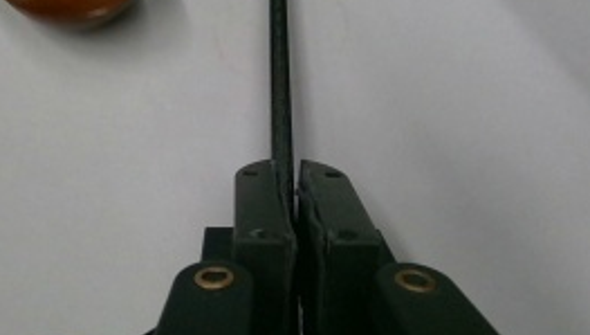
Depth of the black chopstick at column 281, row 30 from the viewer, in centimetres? The camera is 14.0 cm from the black chopstick at column 281, row 30.
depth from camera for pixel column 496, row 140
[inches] It's 5.1 in away.
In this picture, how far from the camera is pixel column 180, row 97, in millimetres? Approximately 133 mm.
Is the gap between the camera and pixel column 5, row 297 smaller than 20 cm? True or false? True
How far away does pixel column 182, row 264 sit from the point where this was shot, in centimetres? Roughly 11.6 cm from the viewpoint.
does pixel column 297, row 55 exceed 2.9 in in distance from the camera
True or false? True
